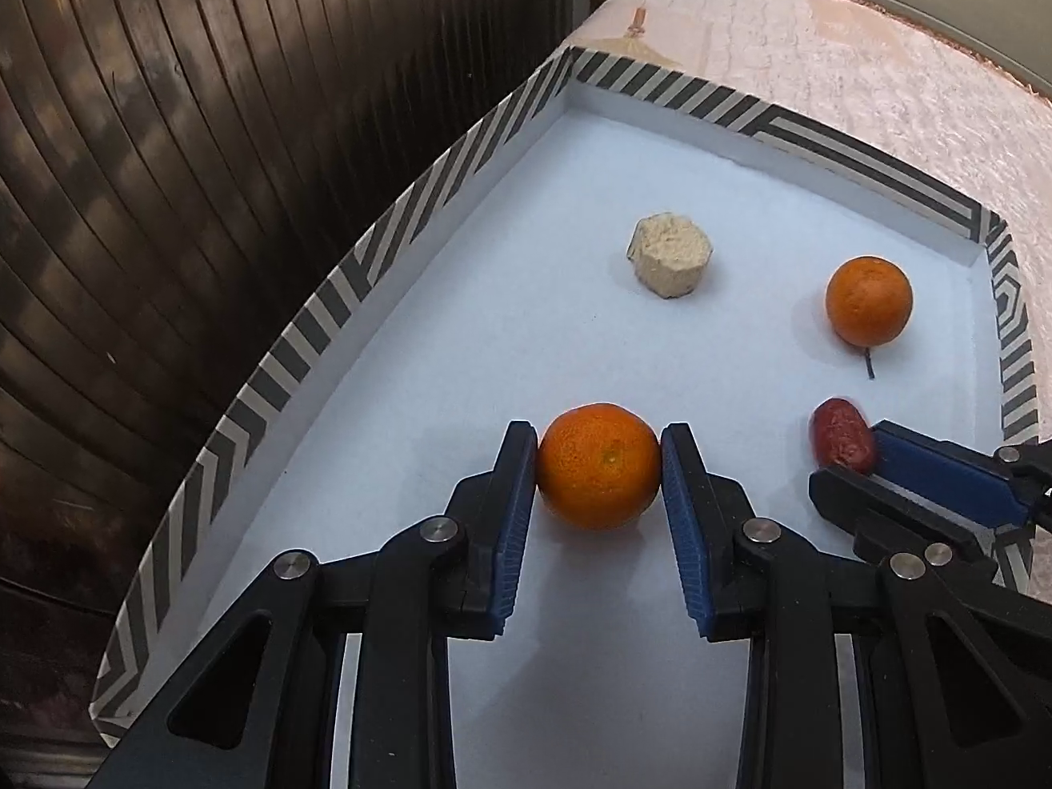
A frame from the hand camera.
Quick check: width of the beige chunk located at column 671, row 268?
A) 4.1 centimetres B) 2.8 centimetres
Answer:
B
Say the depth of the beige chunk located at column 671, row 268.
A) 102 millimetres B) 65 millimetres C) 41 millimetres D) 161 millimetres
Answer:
D
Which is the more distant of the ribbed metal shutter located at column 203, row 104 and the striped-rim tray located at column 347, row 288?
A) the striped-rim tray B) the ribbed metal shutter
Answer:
B
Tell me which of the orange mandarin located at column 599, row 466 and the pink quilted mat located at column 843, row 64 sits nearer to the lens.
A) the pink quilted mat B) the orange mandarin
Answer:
B
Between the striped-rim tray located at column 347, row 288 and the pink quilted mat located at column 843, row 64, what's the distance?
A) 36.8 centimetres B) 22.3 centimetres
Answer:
A
